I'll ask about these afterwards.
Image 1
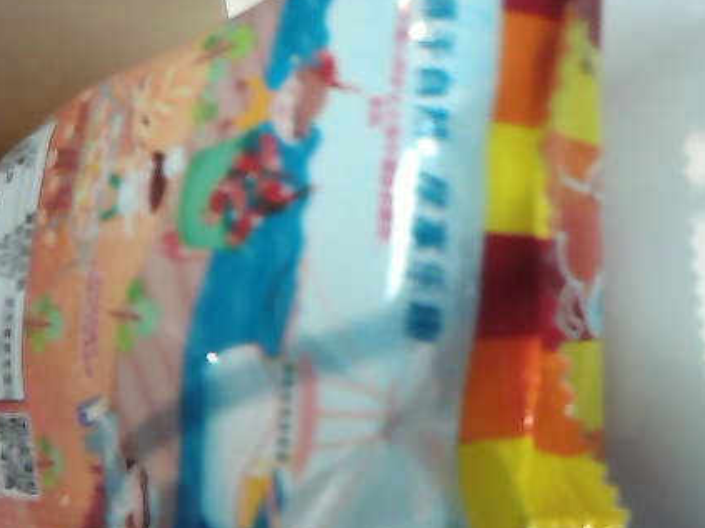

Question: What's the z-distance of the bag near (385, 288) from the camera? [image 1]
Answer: It's about 2.8 inches away.

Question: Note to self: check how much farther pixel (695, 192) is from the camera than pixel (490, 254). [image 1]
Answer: Pixel (695, 192) sits 1.0 inches further back.

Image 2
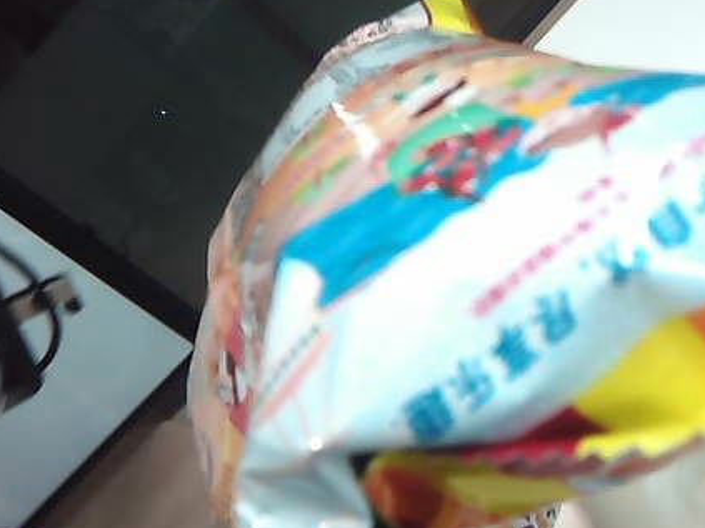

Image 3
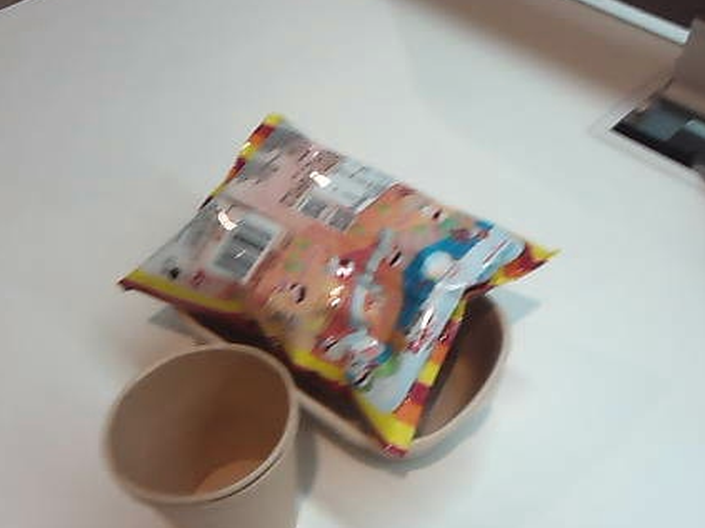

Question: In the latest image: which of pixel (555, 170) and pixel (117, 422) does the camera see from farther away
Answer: Pixel (555, 170) is deeper.

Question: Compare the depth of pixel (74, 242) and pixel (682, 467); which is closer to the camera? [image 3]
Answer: The closer one is pixel (682, 467).

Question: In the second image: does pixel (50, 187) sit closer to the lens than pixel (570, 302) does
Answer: No.

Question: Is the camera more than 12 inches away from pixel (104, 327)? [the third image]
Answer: Yes.

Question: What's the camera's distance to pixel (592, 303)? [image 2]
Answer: About 2.6 inches from the camera.

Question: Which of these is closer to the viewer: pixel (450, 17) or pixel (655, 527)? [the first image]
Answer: Pixel (450, 17) is the nearer one.

